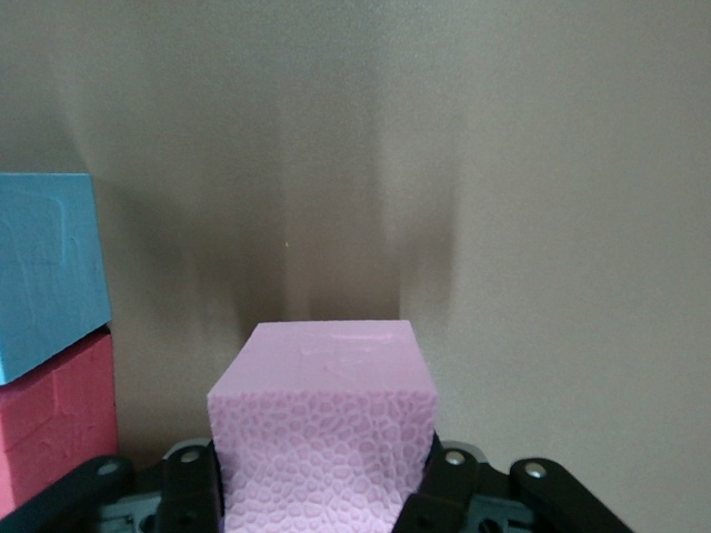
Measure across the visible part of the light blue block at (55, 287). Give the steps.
Physical size ≈ 6.2 cm
Endpoints: (55, 174), (55, 353)
Apparent size = 353 - 174 = 179 px
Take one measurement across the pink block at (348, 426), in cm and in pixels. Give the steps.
Physical size ≈ 5.9 cm
Endpoints: (211, 426), (433, 426)
Apparent size = 433 - 211 = 222 px
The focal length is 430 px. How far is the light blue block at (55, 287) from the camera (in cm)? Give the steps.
Distance from the camera = focal length · physical size / apparent size = 430 · 6.2 / 179 = 14.9 cm
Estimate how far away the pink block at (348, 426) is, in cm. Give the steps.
Distance from the camera = focal length · physical size / apparent size = 430 · 5.9 / 222 = 11.4 cm
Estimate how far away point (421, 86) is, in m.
0.165
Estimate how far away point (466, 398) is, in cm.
19.4
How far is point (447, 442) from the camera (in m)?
0.127
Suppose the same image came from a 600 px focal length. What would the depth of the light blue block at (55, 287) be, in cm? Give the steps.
Distance from the camera = focal length · physical size / apparent size = 600 · 6.2 / 179 = 20.8 cm
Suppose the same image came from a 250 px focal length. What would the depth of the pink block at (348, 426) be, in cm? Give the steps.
Distance from the camera = focal length · physical size / apparent size = 250 · 5.9 / 222 = 6.6 cm
